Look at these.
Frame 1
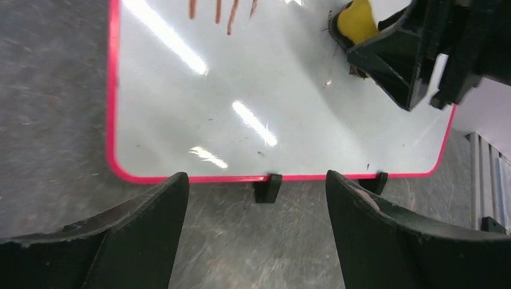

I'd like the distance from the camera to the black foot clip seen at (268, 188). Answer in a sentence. The distance between the lens and the black foot clip seen at (268, 188) is 0.256 metres.
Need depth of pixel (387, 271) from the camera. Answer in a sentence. The camera's distance to pixel (387, 271) comes out to 0.078 metres.
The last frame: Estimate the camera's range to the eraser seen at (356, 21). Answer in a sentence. The camera is separated from the eraser seen at (356, 21) by 0.225 metres.
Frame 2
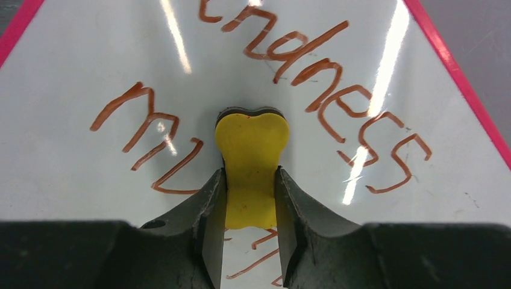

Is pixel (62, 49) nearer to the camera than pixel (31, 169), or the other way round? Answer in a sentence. When pixel (31, 169) and pixel (62, 49) are compared by distance to the camera, the closer is pixel (62, 49).
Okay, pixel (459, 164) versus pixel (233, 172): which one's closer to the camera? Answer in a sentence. Pixel (459, 164) and pixel (233, 172) differ in depth, and the closer of them is pixel (233, 172).
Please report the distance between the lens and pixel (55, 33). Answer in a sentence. Pixel (55, 33) appears at a camera distance of 0.120 metres.
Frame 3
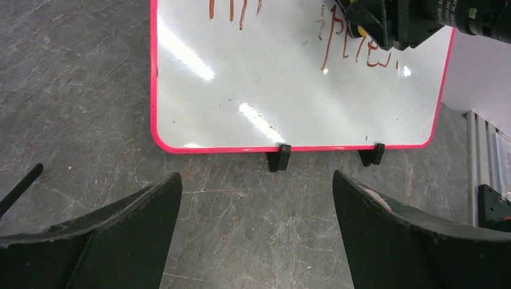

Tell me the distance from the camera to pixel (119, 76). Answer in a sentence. The camera's distance to pixel (119, 76) comes out to 0.307 metres.
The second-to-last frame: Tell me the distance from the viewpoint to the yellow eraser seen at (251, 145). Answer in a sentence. The camera is separated from the yellow eraser seen at (251, 145) by 0.131 metres.
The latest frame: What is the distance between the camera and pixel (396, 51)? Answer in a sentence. The distance from the camera to pixel (396, 51) is 0.346 metres.
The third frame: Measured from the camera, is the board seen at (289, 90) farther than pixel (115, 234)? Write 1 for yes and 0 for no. 1
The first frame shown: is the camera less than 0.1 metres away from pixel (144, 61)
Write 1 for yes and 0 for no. 0
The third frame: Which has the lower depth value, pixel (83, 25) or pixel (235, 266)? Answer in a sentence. Looking at pixel (83, 25) and pixel (235, 266), the camera sits closer to pixel (235, 266).
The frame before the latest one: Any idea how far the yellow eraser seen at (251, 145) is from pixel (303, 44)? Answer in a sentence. A string stretched from the yellow eraser seen at (251, 145) to pixel (303, 44) would measure 0.056 metres.
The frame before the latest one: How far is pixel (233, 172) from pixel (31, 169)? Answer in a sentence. Measured point to point, pixel (233, 172) and pixel (31, 169) are 0.117 metres apart.
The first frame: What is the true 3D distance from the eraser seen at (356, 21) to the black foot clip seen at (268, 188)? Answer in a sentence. Measured in 3D, the distance from the eraser seen at (356, 21) to the black foot clip seen at (268, 188) is 0.171 metres.
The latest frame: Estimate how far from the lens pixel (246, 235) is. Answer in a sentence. As far as I can tell, pixel (246, 235) is 0.274 metres from the camera.
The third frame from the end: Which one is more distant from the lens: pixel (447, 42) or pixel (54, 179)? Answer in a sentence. Seen from the camera, of pixel (447, 42) and pixel (54, 179) the further one is pixel (54, 179).
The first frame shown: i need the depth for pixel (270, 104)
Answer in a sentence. Along the camera's viewing axis, pixel (270, 104) is 0.238 metres out.
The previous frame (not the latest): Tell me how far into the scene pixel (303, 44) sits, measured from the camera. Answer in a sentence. The distance from the camera to pixel (303, 44) is 0.129 metres.
